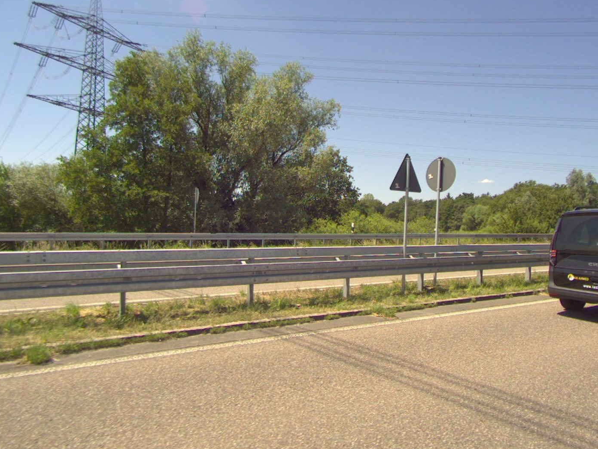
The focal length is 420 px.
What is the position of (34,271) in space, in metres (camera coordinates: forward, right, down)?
(5.01, -3.20, 0.55)

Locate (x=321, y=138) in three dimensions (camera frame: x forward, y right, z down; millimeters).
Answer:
(33823, 1750, -6553)

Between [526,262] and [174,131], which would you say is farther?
[174,131]

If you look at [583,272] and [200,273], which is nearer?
[583,272]

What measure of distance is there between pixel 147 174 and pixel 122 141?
374 cm

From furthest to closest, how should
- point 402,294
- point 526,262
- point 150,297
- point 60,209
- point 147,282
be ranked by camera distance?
point 60,209 > point 402,294 > point 150,297 > point 526,262 > point 147,282

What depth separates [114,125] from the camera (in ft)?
85.9

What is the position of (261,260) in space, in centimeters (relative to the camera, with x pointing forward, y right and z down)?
(752, -67, 61)

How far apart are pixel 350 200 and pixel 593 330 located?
53.6 meters

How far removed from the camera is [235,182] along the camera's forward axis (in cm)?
3138

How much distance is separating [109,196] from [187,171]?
5.15 m

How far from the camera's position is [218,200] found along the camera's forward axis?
3136 centimetres

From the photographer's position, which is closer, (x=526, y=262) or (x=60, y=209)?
(x=526, y=262)

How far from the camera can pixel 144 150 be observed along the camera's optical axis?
27984mm

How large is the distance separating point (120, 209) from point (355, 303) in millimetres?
21605

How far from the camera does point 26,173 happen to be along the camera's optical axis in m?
28.3

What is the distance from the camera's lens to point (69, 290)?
524 cm

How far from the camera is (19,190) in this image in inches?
1181

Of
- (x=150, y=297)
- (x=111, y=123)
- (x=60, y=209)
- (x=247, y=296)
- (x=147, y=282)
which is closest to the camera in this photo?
(x=147, y=282)

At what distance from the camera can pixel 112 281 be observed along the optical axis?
18.3 feet

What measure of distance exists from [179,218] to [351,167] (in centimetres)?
3087

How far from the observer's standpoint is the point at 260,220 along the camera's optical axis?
3685cm

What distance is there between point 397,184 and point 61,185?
2850 cm
